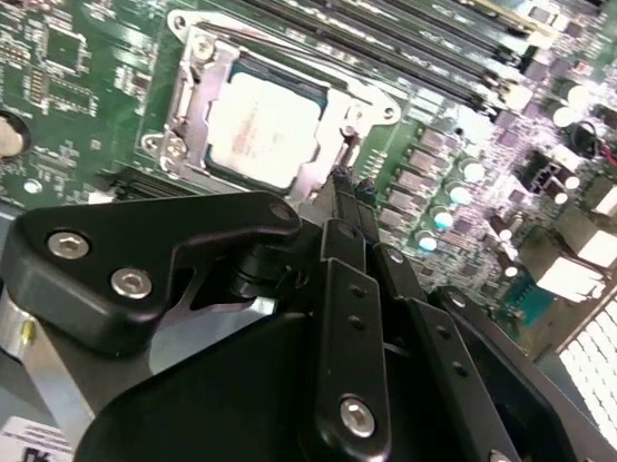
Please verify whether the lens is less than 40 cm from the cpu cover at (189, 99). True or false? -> true
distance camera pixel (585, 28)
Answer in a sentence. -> It's 17.0 cm away.
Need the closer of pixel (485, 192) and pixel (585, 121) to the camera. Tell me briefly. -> Pixel (585, 121), by the look of it.
